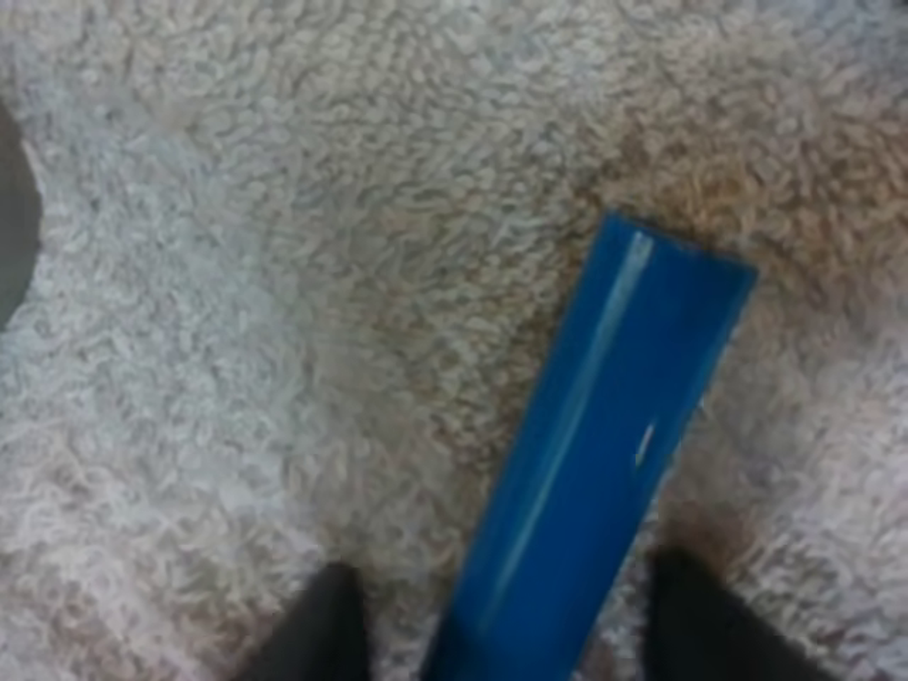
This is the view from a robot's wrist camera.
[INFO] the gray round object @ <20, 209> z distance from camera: 0.109 metres.
